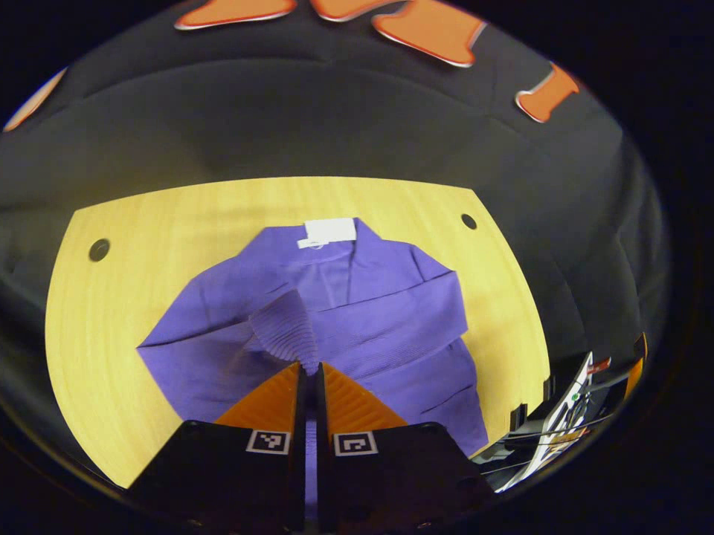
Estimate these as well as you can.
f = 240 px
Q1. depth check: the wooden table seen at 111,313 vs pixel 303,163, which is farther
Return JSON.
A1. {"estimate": "pixel 303,163"}

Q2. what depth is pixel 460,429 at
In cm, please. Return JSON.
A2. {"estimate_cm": 31.7}

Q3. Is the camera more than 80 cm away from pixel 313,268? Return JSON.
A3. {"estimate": false}

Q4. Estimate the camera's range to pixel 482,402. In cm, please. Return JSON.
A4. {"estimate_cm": 36.7}

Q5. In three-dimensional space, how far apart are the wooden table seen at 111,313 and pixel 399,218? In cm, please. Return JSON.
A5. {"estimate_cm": 63.2}

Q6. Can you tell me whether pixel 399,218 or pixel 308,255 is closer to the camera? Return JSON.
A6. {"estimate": "pixel 308,255"}

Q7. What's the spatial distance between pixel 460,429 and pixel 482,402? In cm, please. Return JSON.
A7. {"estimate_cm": 8.6}

